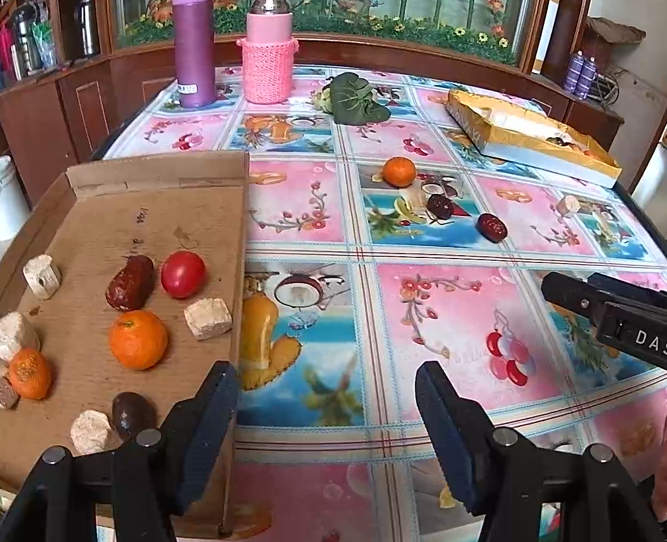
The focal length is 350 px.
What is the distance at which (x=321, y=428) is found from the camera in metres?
0.177

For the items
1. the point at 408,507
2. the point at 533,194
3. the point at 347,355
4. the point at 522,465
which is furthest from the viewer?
the point at 533,194

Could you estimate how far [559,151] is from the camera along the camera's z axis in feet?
1.336

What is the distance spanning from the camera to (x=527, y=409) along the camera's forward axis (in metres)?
0.189

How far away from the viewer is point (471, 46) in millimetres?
1192

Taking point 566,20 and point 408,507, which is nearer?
point 408,507

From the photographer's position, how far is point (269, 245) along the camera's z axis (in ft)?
0.896

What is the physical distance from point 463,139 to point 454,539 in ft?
1.615

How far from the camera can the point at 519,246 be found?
30.6 cm

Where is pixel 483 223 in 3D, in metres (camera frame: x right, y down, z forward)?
(0.140, -0.045, 0.302)

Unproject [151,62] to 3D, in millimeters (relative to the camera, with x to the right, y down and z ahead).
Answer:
(-725, -840, 1074)

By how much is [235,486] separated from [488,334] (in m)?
0.193

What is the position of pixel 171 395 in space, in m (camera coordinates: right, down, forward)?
(-0.092, 0.071, 0.175)

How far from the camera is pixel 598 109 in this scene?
1.153 m

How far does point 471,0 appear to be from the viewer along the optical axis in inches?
42.23

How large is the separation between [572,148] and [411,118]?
302 mm

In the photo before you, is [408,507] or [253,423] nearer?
[408,507]

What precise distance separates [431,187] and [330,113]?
21.5cm

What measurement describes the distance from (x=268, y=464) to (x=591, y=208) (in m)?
0.497

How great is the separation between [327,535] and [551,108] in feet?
5.644

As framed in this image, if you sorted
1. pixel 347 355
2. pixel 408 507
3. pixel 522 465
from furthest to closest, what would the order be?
1. pixel 347 355
2. pixel 408 507
3. pixel 522 465

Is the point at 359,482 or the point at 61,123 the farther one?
the point at 61,123

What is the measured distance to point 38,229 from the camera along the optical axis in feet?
0.761
